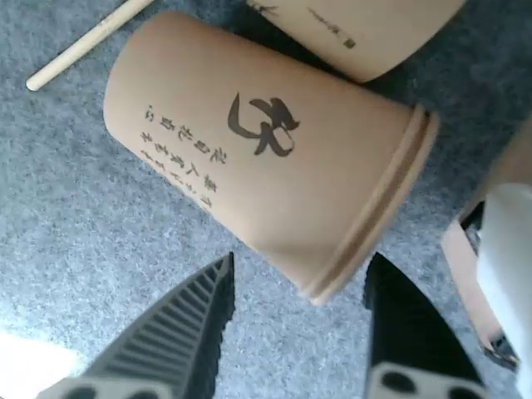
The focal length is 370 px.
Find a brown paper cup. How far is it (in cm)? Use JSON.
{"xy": [303, 161], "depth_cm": 10.7}
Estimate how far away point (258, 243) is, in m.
0.12
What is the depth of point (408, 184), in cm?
10.1
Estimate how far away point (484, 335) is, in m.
0.18
